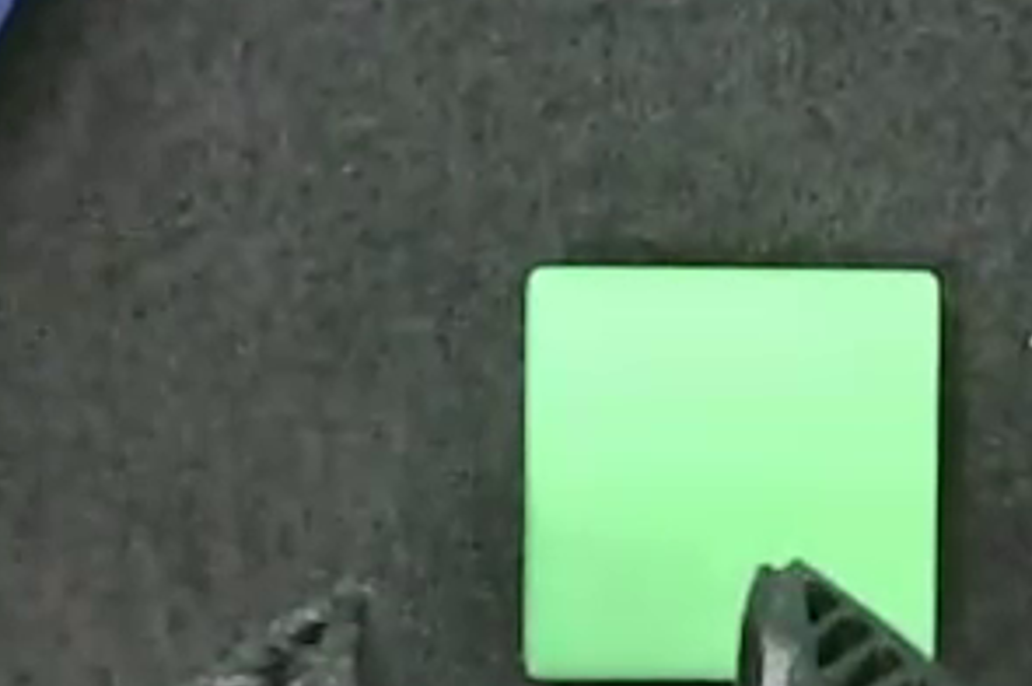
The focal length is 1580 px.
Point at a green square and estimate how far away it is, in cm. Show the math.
Position in the image: (729, 425)
Endpoints: (526, 474), (935, 474)
Span in pixels = 935 - 526 = 409 px
Actual span ≈ 3.5 cm
Distance = focal length * actual span / span in pixels = 1580 * 3.5 / 409 = 13.5 cm
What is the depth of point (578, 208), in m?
0.144
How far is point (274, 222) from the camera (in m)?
0.144
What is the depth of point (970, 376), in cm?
14.4
